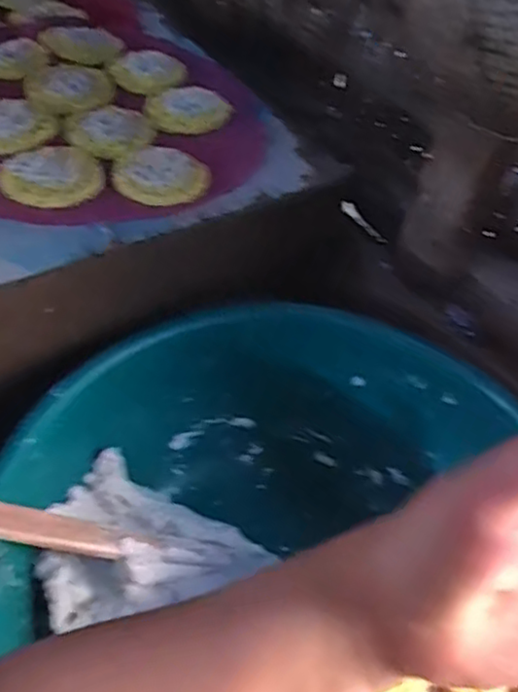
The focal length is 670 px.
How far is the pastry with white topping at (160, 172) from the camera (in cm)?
57.7
